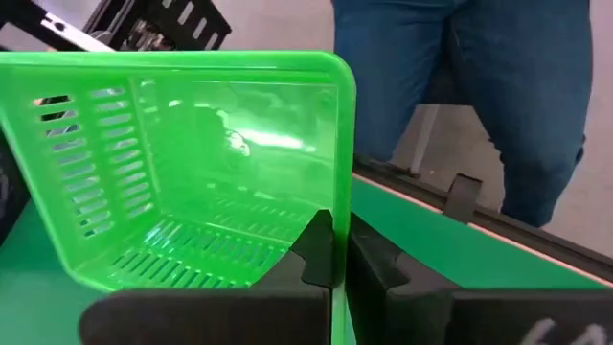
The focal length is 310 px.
Between the surface at (139, 136) and the surface at (487, 90), which is at greater depth? Use a full sentence.
Between the surface at (139, 136) and the surface at (487, 90), the one lying at greater depth is the surface at (487, 90).
Between the surface at (449, 21) and the surface at (193, 152), which is at greater depth? Use a full sentence.
Between the surface at (449, 21) and the surface at (193, 152), the one lying at greater depth is the surface at (449, 21).
I want to know how far the surface at (532, 202) is from the camera. Use a full sentence.
From the viewpoint of this photo, the surface at (532, 202) is 67.7 cm away.
How far away from the viewer does the surface at (372, 115) sit? Use a full sentence.
The photo places the surface at (372, 115) at a depth of 59.9 cm.
